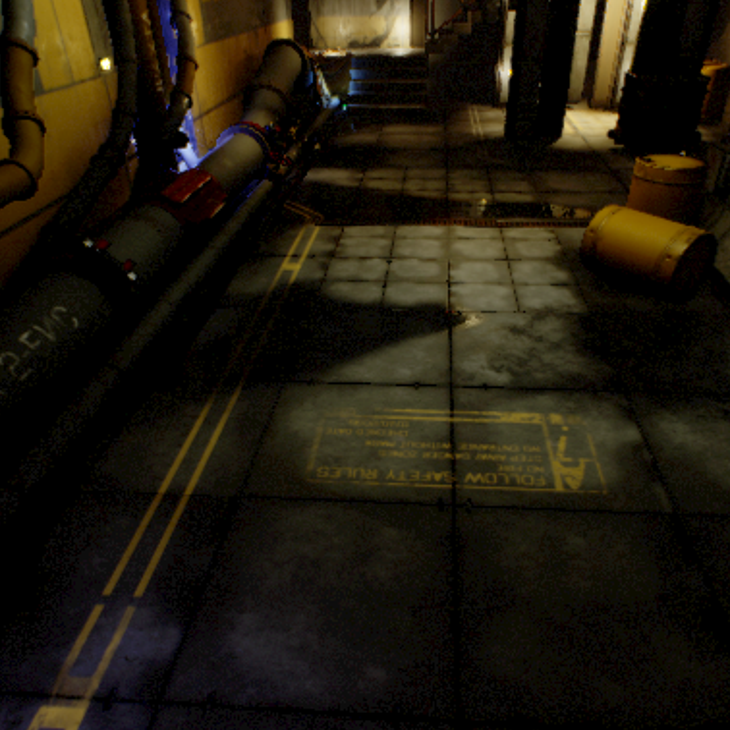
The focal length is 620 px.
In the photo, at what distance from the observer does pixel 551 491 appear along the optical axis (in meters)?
4.26

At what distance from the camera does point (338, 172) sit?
11720 millimetres

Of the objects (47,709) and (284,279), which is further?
(284,279)

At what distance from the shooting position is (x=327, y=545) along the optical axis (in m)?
3.91

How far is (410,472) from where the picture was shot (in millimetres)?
4488

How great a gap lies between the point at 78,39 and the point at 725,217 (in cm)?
839

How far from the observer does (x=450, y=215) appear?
31.1 feet

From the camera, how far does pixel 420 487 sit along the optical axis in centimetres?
434

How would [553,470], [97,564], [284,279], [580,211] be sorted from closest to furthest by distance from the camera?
[97,564], [553,470], [284,279], [580,211]

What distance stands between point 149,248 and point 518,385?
422 centimetres

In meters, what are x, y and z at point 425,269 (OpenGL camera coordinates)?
(0.77, 1.16, -7.73)

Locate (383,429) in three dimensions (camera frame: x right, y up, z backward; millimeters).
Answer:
(156, -535, -4941)

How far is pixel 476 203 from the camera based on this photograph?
9943 millimetres

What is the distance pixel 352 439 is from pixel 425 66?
14.8 meters

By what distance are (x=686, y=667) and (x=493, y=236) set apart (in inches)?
256

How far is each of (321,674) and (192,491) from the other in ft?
5.76

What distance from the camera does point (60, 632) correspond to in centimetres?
344

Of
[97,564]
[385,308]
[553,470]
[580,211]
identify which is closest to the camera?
[97,564]

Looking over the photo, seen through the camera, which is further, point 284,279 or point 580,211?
point 580,211

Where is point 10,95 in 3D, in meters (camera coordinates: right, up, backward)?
(-2.98, 2.25, -5.52)

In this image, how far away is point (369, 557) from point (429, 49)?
1656cm

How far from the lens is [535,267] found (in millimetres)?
7684

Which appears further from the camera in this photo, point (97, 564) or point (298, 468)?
point (298, 468)
